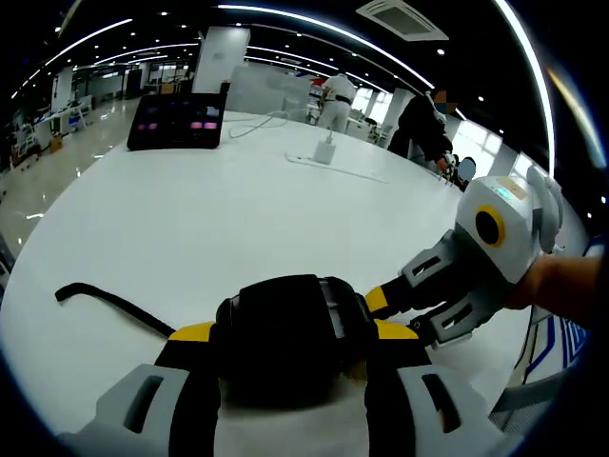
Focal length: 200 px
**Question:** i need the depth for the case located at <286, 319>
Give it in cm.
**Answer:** approximately 7.9 cm

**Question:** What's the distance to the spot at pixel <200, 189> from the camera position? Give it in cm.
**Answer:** approximately 26.4 cm

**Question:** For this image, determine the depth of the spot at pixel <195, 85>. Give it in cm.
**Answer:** approximately 272.5 cm

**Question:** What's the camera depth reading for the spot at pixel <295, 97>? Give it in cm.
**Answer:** approximately 91.5 cm

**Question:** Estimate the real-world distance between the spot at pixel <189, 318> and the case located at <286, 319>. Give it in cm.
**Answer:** approximately 10.2 cm

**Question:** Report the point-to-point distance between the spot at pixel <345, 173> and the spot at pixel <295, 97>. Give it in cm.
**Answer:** approximately 73.6 cm

